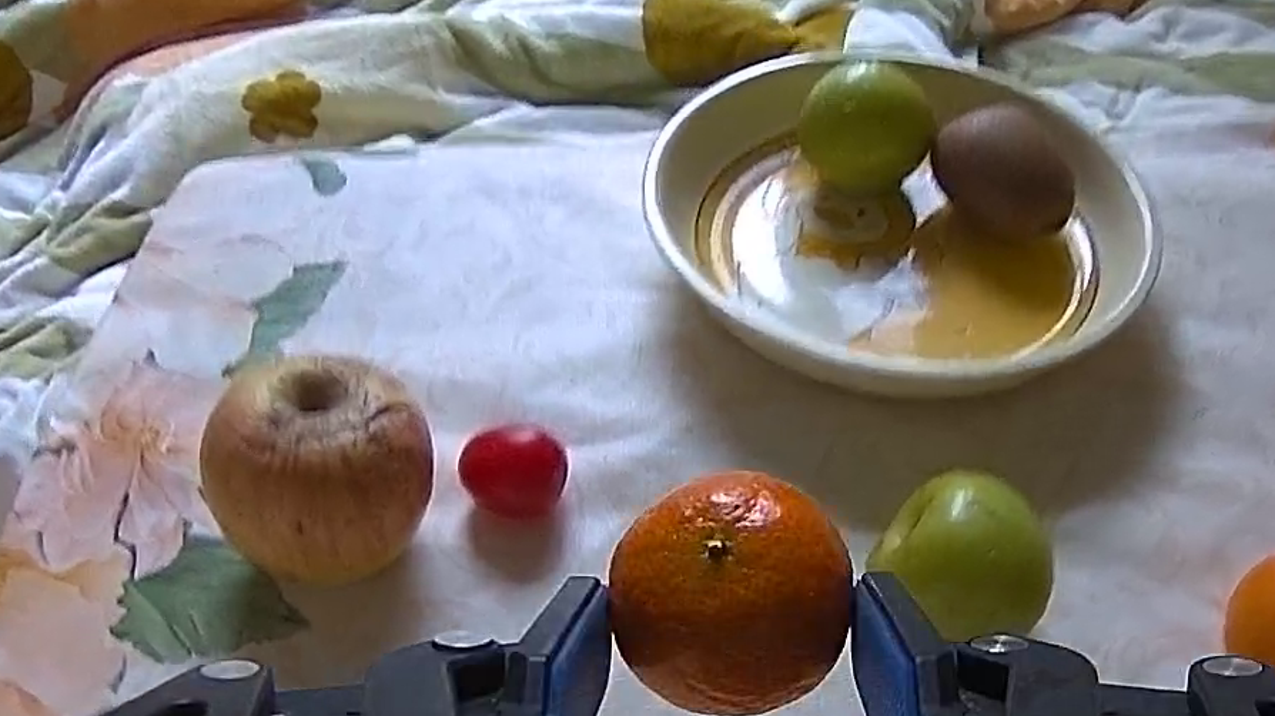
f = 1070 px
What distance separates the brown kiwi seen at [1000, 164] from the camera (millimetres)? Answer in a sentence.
The z-distance from the camera to the brown kiwi seen at [1000, 164] is 388 millimetres.
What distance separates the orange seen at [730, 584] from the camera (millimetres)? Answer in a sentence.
The z-distance from the camera to the orange seen at [730, 584] is 132 millimetres.
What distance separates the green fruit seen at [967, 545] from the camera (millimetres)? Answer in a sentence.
The z-distance from the camera to the green fruit seen at [967, 545] is 269 millimetres.
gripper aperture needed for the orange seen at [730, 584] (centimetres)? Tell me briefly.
Measured across, the orange seen at [730, 584] comes to 3.2 centimetres.
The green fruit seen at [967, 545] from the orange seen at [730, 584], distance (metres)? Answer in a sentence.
The real-world distance between the green fruit seen at [967, 545] and the orange seen at [730, 584] is approximately 0.150 metres.
